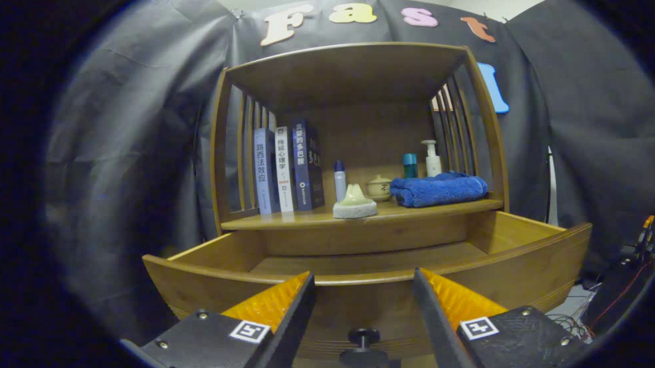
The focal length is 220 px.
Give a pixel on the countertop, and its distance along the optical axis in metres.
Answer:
(309,219), 0.396 metres

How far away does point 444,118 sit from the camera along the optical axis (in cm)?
54.5

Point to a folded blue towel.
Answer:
(438, 189)

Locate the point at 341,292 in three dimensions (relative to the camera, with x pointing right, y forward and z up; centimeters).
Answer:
(0.7, 14.2, -9.2)

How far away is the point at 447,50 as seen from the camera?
0.33 metres

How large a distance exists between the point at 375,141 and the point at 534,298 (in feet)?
2.17

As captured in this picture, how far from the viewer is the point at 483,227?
338 millimetres

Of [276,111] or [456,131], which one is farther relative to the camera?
[276,111]

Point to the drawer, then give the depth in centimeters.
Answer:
(362, 264), 40.4 centimeters

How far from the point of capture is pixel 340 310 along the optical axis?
143 millimetres

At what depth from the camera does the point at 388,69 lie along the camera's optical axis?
0.45m

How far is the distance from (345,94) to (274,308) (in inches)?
25.63

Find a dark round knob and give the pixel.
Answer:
(363,337)

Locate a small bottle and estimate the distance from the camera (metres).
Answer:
[339, 180], 0.619 metres

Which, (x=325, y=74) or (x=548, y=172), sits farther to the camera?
(x=548, y=172)

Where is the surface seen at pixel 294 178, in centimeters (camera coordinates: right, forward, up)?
(-9.1, 59.3, 1.7)

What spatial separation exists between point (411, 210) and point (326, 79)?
0.43m

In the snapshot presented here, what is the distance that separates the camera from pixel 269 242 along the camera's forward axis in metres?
0.50

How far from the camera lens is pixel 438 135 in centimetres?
62.3

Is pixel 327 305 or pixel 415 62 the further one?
pixel 415 62

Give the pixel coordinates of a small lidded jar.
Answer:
(379, 187)

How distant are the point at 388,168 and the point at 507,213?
0.45 m

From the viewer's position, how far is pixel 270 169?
0.58 metres
